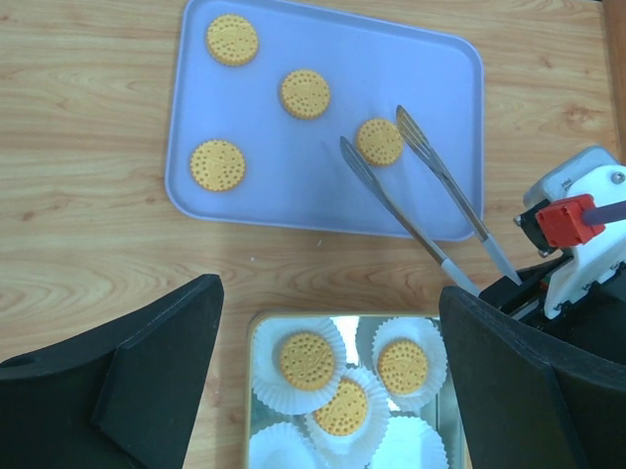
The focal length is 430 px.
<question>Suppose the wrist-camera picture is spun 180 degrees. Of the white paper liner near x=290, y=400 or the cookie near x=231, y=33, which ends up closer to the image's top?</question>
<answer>The white paper liner.</answer>
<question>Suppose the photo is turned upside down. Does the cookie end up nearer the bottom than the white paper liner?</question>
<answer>Yes.</answer>
